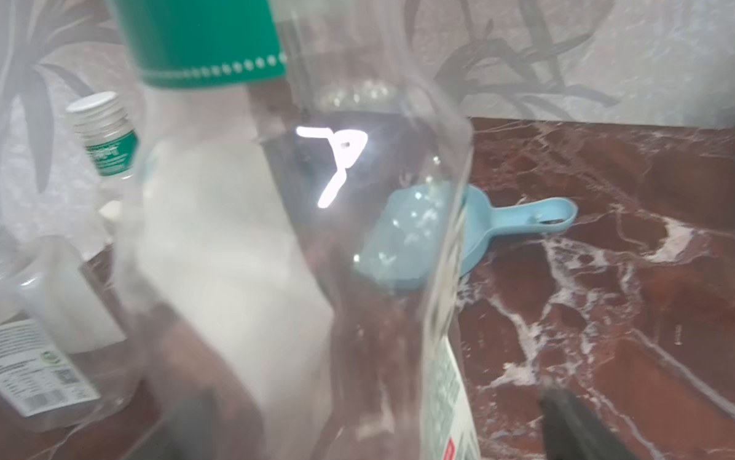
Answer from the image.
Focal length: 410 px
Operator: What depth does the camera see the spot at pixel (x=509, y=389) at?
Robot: 30.5 centimetres
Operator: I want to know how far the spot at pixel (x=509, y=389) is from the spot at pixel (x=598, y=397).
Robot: 5.7 centimetres
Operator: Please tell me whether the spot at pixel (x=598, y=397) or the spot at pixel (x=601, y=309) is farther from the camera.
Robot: The spot at pixel (x=601, y=309)
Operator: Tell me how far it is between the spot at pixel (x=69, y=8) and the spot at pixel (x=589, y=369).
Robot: 67.8 centimetres
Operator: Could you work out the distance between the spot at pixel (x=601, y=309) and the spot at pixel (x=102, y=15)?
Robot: 67.3 centimetres
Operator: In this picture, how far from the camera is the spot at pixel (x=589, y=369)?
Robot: 30.4 centimetres
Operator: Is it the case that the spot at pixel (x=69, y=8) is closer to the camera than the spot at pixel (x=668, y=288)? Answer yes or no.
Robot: No
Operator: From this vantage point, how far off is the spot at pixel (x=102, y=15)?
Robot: 54.1 centimetres
